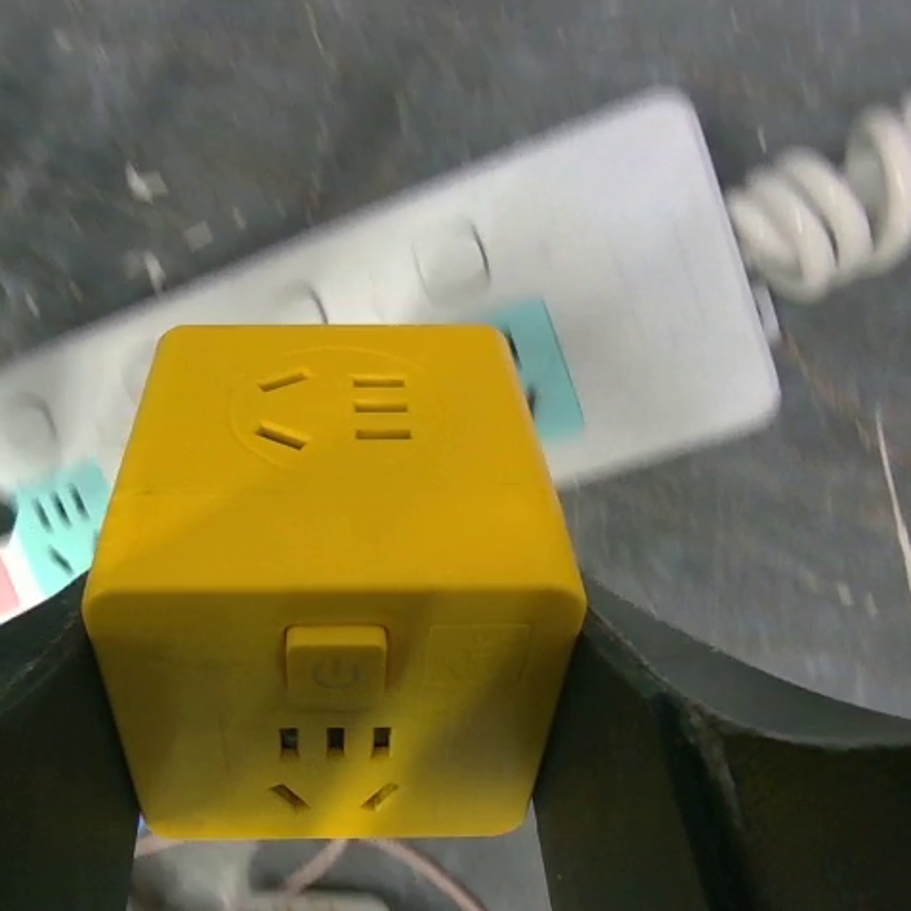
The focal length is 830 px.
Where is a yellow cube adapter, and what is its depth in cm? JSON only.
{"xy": [337, 604], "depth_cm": 9.3}
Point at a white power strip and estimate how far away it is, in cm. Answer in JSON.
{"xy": [562, 243], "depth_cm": 19.0}
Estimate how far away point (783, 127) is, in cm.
20.3
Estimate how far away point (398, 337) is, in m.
0.132
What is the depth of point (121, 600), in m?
0.093
